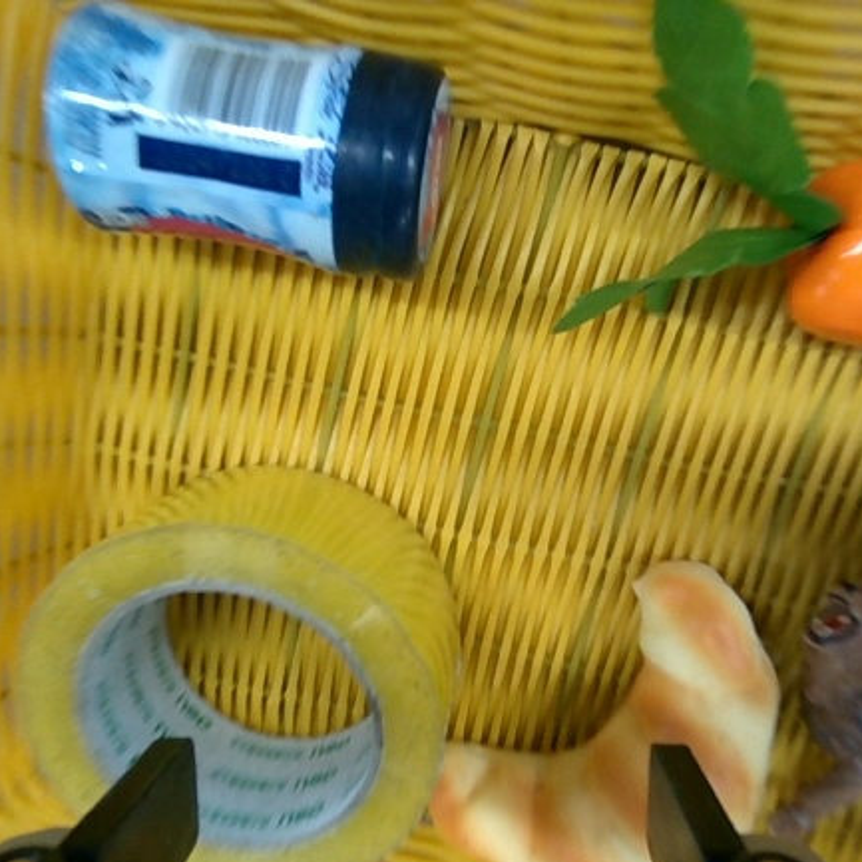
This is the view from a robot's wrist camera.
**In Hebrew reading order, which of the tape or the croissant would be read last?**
the tape

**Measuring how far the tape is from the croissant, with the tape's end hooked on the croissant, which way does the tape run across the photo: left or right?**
left

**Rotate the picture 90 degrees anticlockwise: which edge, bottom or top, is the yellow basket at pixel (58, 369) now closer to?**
bottom

